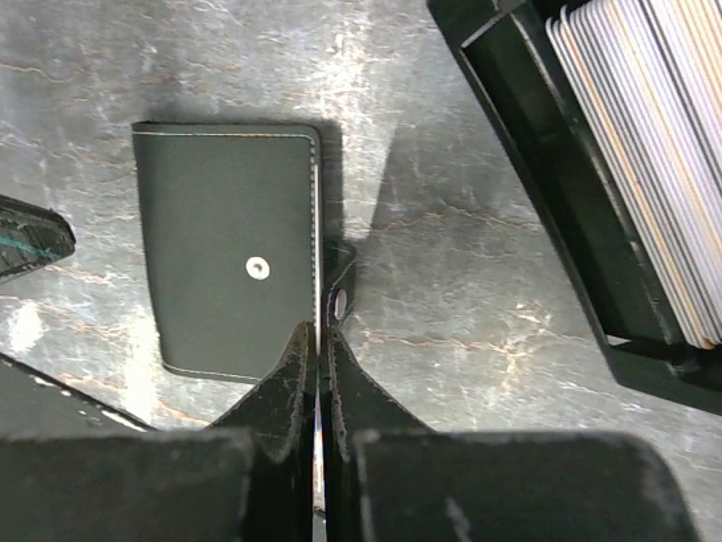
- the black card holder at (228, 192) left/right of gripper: Left
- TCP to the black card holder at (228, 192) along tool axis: 2.5 inches
